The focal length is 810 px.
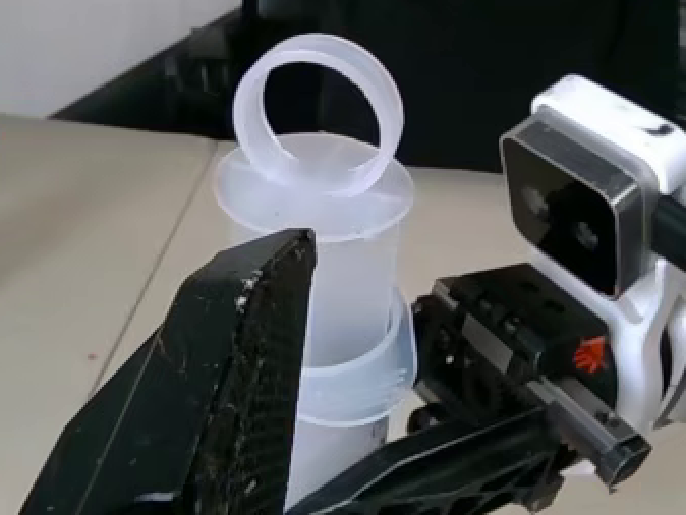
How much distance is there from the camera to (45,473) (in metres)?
0.066

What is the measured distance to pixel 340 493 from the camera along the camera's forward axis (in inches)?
7.75

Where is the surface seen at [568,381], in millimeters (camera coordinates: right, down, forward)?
(62, 34, 220)

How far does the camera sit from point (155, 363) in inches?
2.82

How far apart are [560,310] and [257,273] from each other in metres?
0.166

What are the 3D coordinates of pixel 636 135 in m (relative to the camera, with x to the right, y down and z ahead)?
(0.080, -0.034, 0.213)

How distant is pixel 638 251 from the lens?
0.212m

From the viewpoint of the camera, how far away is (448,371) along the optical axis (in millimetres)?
247

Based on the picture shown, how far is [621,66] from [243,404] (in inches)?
29.13

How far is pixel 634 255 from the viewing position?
0.211m

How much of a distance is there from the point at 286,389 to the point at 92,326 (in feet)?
1.525

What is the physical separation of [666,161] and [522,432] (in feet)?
0.271

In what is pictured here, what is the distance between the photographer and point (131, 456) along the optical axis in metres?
0.064

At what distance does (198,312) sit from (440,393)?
0.604ft

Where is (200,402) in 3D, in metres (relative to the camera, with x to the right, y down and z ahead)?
(-0.011, 0.012, 0.067)

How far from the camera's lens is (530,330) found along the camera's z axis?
222 mm

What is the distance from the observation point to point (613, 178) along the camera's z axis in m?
0.202
